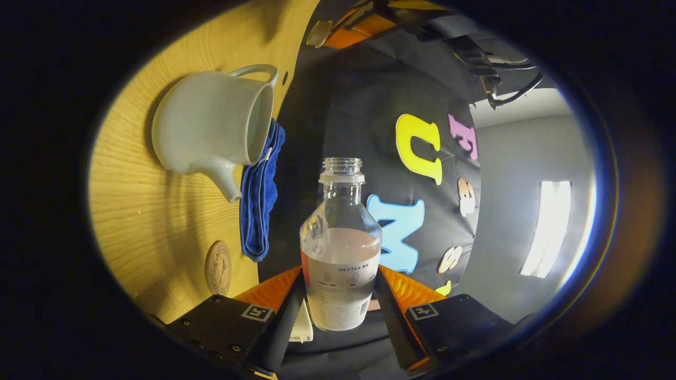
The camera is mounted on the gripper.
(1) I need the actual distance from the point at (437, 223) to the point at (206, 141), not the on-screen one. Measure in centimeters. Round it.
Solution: 83 centimeters
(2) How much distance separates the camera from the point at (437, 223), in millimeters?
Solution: 684 millimeters
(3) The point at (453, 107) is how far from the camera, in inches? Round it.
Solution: 30 inches
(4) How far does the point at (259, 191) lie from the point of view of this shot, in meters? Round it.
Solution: 0.25 meters
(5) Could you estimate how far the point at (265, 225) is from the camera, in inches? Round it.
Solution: 11 inches
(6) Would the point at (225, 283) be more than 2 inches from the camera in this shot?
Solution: yes
